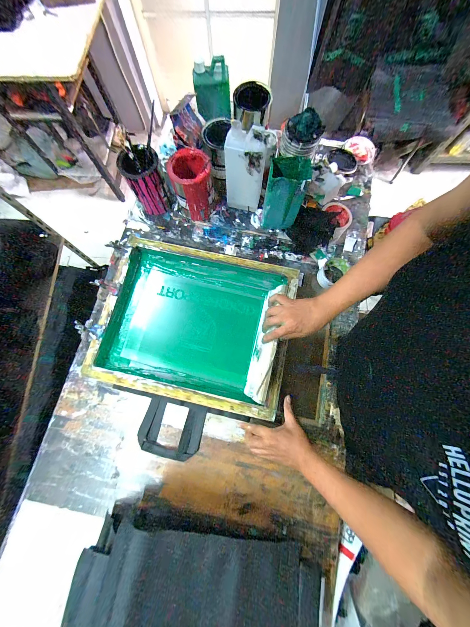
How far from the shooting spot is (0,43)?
1073mm

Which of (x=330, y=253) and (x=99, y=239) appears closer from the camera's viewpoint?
(x=330, y=253)

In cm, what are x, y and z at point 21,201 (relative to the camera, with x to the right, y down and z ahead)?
(-168.5, -88.4, 169.1)

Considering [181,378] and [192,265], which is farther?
[192,265]

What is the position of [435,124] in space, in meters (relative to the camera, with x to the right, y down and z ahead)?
(1.295, -1.214, 1.381)

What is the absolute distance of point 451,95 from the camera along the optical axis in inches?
47.60

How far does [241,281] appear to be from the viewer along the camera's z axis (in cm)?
63.6

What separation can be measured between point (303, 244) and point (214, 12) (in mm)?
2001

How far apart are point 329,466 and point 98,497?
0.54 meters

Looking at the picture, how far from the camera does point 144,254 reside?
2.079 feet

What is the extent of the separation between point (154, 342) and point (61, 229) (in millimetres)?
1605

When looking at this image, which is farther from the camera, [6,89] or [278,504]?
[6,89]

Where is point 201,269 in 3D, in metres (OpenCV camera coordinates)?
(-0.101, -0.131, 0.646)

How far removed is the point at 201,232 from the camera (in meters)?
0.68

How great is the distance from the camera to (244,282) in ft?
2.09

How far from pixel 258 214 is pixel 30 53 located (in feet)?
5.40

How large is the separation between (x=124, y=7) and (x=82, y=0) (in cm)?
29.8

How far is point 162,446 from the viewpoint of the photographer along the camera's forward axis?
537 millimetres

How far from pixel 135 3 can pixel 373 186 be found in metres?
2.01

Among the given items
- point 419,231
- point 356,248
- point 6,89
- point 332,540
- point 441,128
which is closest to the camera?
point 419,231

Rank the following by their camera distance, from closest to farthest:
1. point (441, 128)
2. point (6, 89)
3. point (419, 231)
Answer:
point (419, 231)
point (6, 89)
point (441, 128)

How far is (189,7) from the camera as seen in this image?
1.38m

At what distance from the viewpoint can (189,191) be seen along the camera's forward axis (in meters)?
0.56
